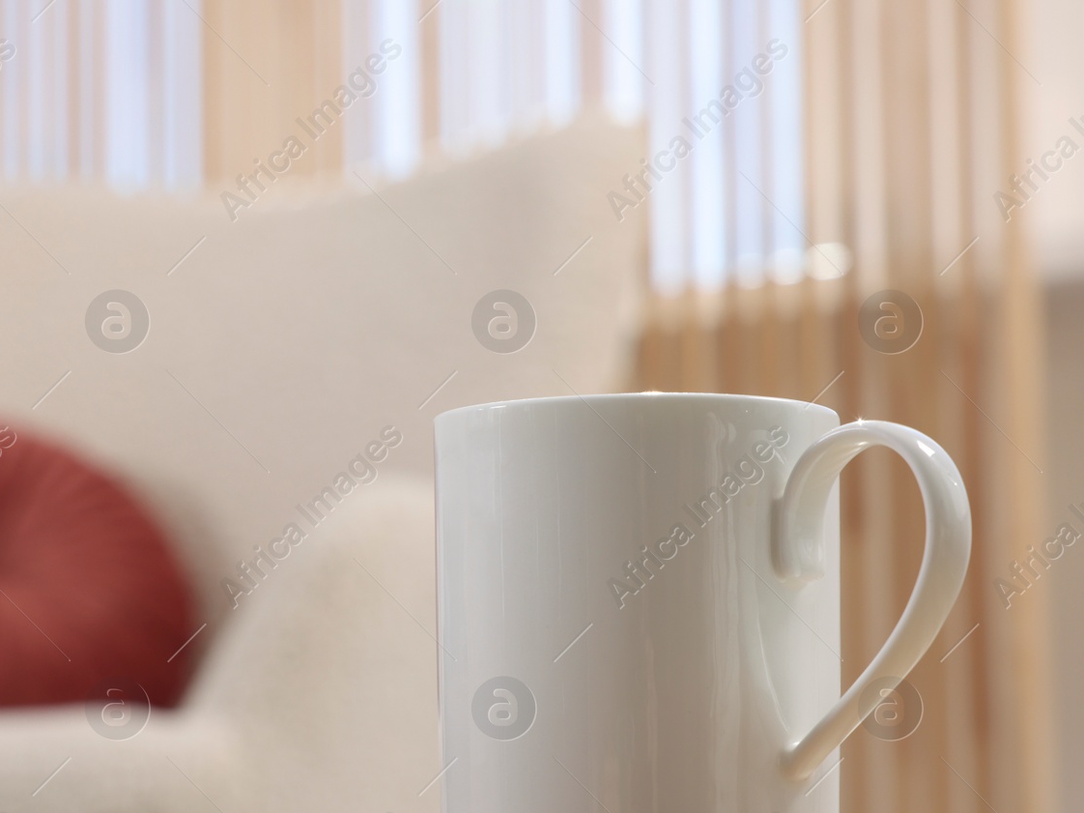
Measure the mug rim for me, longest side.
3.2in
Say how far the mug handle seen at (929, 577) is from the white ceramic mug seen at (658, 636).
2.1in
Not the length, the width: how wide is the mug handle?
1.5in
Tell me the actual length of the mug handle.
2.8in
